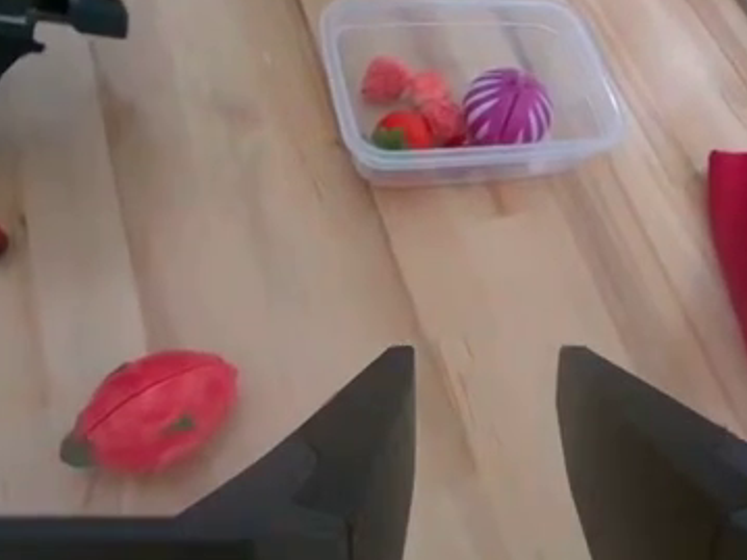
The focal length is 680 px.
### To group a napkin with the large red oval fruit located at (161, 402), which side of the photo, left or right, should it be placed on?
left

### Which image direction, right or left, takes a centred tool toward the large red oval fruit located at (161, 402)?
left

